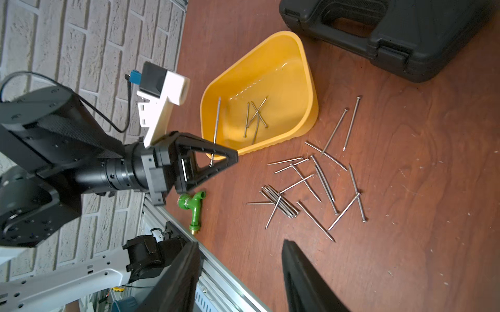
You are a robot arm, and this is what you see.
Input: Give the lateral move that would center the gripper on the green hose fitting.
Output: Around 0.143 m left.
Input: What advance is still needed to bring the fingertips level with the green hose fitting?
Output: The green hose fitting: 0.297 m.
